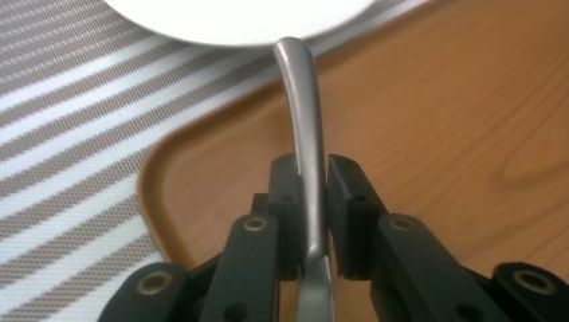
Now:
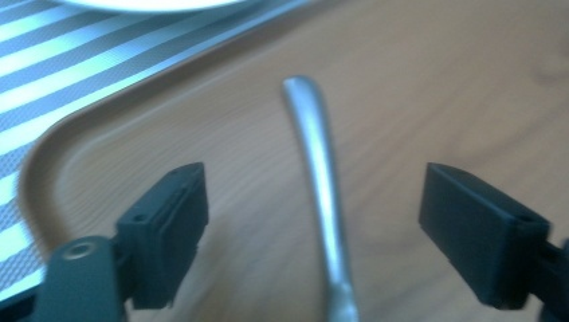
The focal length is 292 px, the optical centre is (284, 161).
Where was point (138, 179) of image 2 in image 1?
[224, 186]
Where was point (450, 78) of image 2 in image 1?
[501, 102]
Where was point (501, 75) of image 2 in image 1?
[555, 100]
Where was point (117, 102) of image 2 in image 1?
[207, 121]
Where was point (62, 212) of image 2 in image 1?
[166, 211]
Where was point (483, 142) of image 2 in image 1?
[533, 166]
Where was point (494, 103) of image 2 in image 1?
[546, 128]
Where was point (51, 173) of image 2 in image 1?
[157, 178]
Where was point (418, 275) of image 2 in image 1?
hidden
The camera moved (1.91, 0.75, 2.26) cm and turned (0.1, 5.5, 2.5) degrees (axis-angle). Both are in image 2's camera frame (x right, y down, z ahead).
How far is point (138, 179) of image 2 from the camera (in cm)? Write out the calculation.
Match in image 1: (224, 186)
Lens distortion: small
Corrected for the turn = (224, 186) rotated by (-0.1, -5.5, -2.5) degrees = (195, 190)
Shift in x = 195 - 138 = 57 px
Pixels from centre = 195 - 284 = -89 px
Depth = (focal length · move right - pixels from centre · move ahead) / shift = (292 · 1.91 - (-89) · 2.26) / 57 = (557.72 - (-201.14)) / 57 = 758.86 / 57 = 13.3 cm
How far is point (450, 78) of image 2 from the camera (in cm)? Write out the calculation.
Match in image 1: (501, 102)
Lens distortion: small
Corrected for the turn = (501, 102) rotated by (-0.1, -5.5, -2.5) degrees = (458, 98)
Shift in y = 98 - 78 = 20 px
Pixels from centre = 98 - 161 = -63 px
Depth = (focal length · move down - pixels from centre · move ahead) / shift = (292 · 0.75 - (-63) · 2.26) / 20 = (219 - (-142.38)) / 20 = 361.38 / 20 = 18.1 cm
